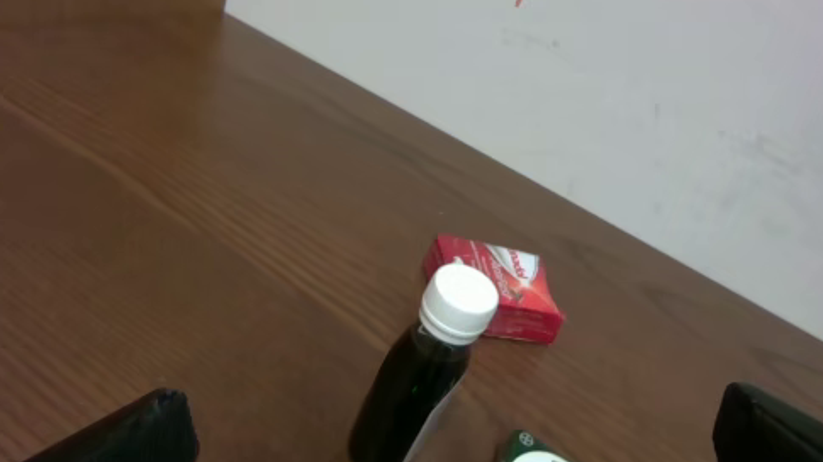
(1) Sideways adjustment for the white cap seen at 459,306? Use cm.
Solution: 0.7 cm right, more or less.
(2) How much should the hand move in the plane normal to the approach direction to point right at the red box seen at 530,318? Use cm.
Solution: Move 6.0 cm right and 15.3 cm down.
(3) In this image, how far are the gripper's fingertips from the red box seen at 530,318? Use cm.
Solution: It's 28.9 cm.
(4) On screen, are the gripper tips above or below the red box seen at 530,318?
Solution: In the photo, the gripper tips are below the red box seen at 530,318.
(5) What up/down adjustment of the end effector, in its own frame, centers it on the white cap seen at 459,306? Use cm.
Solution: You'd move 5.3 cm down.
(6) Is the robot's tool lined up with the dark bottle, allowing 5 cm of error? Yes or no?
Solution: No
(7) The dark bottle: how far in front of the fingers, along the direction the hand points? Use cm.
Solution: Estimated 10.8 cm.
